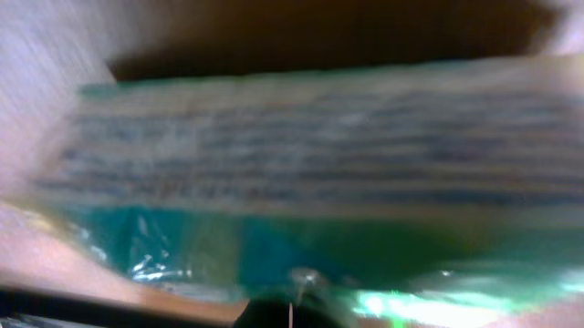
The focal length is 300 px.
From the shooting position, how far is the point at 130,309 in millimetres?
261

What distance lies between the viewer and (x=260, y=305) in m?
0.063

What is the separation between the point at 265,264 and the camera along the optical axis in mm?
93

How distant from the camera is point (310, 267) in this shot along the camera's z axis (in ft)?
0.294

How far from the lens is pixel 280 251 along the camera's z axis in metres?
0.091
